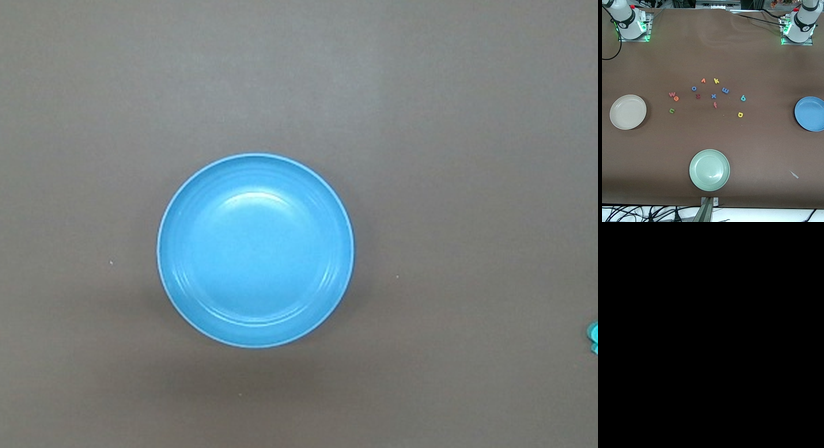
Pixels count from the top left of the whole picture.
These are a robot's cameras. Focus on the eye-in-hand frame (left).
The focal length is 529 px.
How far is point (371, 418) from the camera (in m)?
0.588
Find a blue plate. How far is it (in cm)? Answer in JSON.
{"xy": [254, 251], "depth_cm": 54.5}
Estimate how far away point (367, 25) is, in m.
0.502
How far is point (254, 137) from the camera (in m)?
0.528
